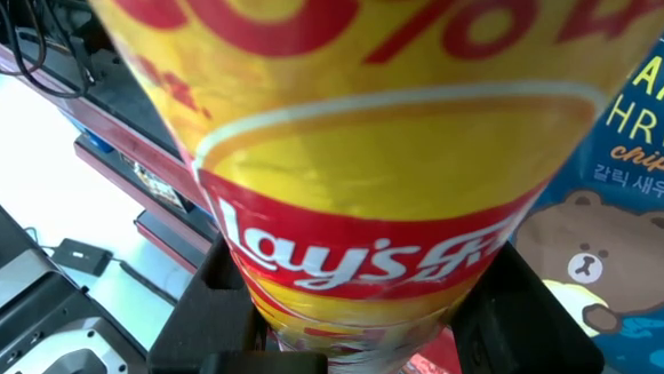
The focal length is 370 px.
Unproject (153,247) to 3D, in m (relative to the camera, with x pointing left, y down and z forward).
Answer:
(0.677, 0.230, 1.395)

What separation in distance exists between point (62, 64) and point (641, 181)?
2.008 feet

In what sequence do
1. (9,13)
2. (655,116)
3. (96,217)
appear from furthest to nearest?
(96,217) → (9,13) → (655,116)

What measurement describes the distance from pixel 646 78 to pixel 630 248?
8.4 cm

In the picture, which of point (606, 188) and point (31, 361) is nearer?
point (606, 188)

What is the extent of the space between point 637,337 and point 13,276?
0.572 metres

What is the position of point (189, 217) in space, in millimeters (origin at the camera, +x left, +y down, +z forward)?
(326, 71, 841)

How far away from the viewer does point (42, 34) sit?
37.8 cm

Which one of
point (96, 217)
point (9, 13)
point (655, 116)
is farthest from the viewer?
point (96, 217)

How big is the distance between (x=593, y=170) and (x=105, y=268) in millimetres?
1587

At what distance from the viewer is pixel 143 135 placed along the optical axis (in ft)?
1.369

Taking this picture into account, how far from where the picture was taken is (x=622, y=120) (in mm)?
183

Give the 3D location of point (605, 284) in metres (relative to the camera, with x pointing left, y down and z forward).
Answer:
(-0.145, 0.052, 0.198)

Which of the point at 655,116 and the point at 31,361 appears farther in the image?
the point at 31,361

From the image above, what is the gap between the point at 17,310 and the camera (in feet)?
1.315

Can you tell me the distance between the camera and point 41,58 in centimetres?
39.1

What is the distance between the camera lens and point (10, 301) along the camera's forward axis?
1.311 ft

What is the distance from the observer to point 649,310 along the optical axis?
0.193 metres

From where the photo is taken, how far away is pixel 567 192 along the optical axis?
194 millimetres

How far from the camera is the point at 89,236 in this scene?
145.5 centimetres

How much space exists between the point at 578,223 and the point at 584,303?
0.154ft

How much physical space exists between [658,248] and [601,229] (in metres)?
0.025
